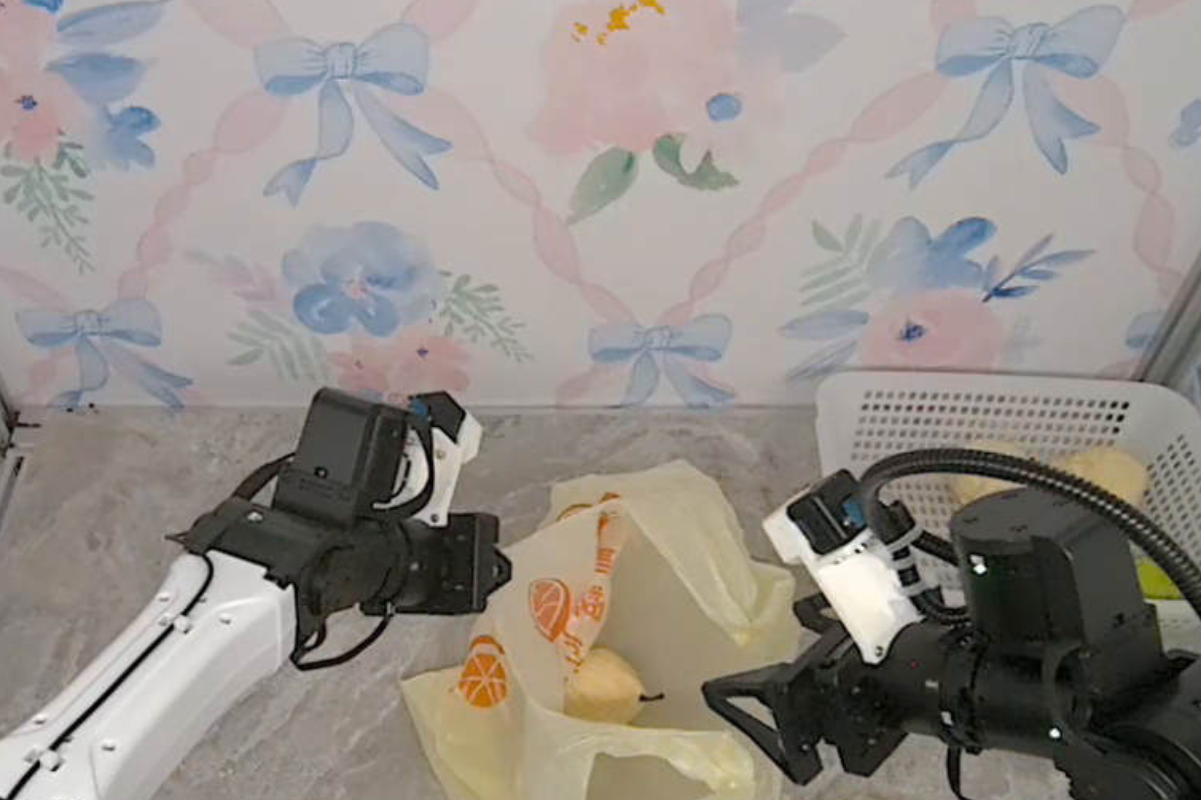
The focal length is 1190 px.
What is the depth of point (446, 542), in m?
0.78
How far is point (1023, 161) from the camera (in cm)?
104.9
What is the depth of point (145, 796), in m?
0.52
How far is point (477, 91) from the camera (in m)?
1.00
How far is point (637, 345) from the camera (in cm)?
121.5
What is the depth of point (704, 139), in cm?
103.7
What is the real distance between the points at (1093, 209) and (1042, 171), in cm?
7.6
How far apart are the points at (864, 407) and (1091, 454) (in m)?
0.22
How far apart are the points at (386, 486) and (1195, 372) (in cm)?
90.3
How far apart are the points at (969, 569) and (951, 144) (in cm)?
64.8
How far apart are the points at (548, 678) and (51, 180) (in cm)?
63.2
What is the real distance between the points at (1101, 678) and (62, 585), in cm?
89.1
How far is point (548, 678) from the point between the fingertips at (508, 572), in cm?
9.1
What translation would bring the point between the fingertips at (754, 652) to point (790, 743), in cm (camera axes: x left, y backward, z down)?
0.1, 9.3, 3.8
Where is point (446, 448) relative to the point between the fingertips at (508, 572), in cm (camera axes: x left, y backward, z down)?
4.2, 7.0, -8.5
